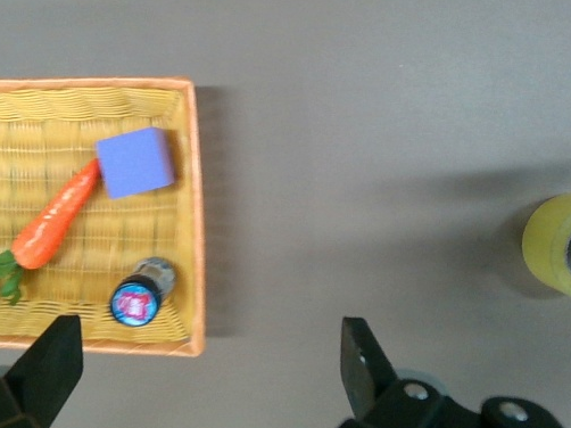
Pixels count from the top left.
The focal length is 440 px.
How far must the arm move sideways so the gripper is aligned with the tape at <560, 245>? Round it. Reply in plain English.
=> From here, 32 centimetres to the right.
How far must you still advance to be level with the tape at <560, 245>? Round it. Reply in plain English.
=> Looks like 26 centimetres.
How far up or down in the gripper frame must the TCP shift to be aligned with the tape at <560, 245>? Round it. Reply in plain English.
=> Shift 3 centimetres down.
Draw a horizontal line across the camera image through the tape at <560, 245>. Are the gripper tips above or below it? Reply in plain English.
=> In the camera image, the gripper tips are below the tape at <560, 245>.
